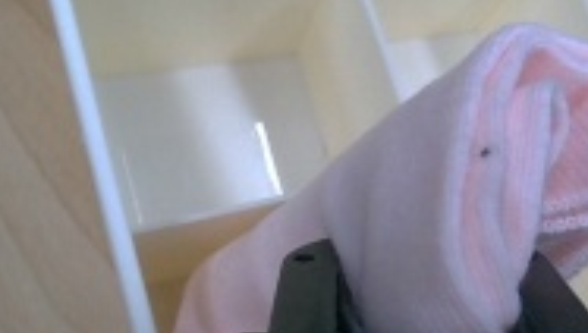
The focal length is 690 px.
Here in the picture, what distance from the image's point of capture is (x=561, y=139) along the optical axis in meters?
0.085

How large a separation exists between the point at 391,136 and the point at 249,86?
4.39 inches

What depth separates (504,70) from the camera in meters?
0.085

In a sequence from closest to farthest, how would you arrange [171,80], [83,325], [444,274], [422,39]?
[444,274]
[83,325]
[171,80]
[422,39]

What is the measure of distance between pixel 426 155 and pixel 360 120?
0.087m

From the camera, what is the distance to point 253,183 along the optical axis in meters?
0.188

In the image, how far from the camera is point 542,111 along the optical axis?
0.275 ft

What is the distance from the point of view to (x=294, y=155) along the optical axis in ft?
0.633

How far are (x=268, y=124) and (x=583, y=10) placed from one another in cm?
8.9

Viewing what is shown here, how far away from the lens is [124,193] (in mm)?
178

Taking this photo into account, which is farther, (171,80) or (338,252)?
(171,80)

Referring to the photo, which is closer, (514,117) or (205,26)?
(514,117)

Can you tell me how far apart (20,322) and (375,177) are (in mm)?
111

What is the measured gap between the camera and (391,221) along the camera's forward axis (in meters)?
0.086

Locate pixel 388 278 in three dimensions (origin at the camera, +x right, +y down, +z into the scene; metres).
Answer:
(0.012, 0.014, 0.084)

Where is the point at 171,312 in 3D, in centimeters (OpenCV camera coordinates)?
(-3.0, 3.6, 16.8)

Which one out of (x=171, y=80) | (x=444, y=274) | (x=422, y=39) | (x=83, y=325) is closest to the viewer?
(x=444, y=274)

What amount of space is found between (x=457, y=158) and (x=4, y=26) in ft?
0.486

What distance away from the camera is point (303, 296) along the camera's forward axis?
0.082 m

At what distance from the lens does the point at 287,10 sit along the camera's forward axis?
18.0 cm

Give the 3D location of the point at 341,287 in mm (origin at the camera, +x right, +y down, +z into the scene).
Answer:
(6, 16, 87)

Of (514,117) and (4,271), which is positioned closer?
(514,117)

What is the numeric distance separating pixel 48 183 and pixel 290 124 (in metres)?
0.065
